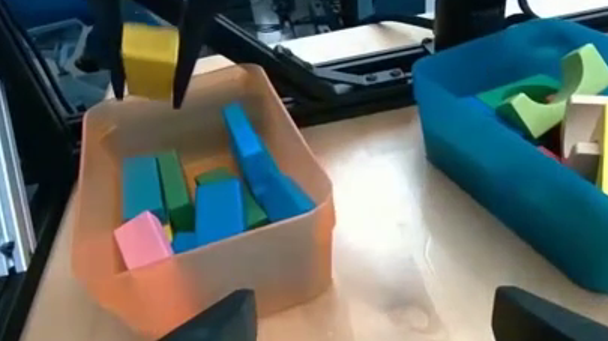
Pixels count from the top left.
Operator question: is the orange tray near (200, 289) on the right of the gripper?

no

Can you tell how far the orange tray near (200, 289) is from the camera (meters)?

0.236 meters

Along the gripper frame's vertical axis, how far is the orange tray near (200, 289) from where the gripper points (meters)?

down: 0.052 meters

